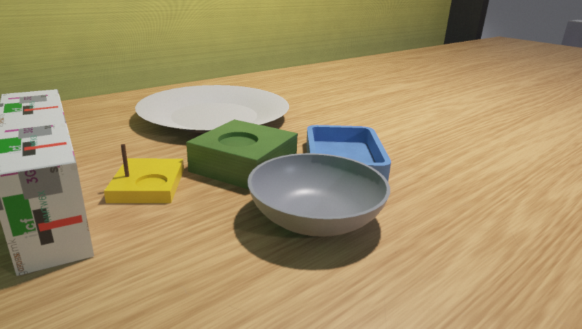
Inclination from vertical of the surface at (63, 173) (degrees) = 0
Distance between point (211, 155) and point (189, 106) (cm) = 24.6
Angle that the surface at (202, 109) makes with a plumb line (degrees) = 90
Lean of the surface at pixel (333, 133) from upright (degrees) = 0
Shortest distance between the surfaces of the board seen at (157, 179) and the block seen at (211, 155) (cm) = 0.5
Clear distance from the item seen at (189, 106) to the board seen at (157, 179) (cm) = 6.9
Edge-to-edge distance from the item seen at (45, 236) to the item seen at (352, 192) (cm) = 12.3
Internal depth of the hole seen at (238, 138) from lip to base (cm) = 0.6
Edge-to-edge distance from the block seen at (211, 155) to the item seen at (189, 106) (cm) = 0.4
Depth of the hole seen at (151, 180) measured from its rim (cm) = 0.4
